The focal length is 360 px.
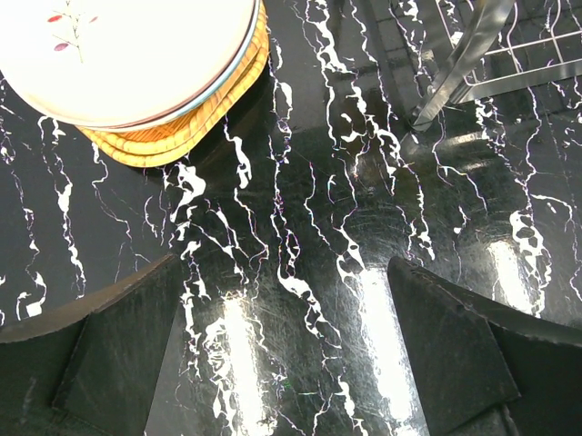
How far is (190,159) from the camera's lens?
0.346 m

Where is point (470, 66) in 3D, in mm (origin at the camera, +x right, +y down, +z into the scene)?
(125, -108, 245)

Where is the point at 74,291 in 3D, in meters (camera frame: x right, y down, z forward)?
(-0.205, 0.066, 0.330)

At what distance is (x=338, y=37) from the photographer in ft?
1.185

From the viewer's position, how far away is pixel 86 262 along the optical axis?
1.095ft

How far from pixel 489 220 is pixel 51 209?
16.50 inches

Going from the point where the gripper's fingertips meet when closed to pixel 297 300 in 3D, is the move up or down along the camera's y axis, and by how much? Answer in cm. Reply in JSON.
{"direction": "down", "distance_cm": 5.2}

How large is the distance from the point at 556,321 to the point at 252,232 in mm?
283

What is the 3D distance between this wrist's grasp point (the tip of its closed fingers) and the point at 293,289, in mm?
179

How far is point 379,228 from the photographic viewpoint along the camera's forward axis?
1.080 ft

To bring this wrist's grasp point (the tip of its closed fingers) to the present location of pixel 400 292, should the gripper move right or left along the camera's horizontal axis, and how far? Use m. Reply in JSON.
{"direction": "right", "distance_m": 0.044}

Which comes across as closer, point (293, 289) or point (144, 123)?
point (144, 123)

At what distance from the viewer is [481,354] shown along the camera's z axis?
8.0cm

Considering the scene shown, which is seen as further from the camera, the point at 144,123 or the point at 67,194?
the point at 67,194

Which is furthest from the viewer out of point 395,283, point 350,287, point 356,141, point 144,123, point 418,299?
point 356,141

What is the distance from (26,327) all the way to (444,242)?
0.318 m

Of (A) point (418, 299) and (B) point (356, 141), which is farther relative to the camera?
(B) point (356, 141)

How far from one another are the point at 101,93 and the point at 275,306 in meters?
0.223

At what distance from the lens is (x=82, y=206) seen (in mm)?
342

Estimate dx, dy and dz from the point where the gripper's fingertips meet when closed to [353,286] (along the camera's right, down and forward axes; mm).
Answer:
(57, 40, 173)

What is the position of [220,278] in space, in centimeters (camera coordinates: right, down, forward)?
(-6.6, 5.3, 32.7)

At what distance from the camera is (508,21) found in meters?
0.357

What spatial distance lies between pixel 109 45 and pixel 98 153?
0.117 meters

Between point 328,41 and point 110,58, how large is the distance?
0.208 meters

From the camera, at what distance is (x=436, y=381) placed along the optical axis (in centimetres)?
10.5

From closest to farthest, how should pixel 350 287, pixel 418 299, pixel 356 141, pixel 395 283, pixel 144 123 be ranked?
pixel 418 299
pixel 395 283
pixel 144 123
pixel 350 287
pixel 356 141

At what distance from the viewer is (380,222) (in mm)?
330
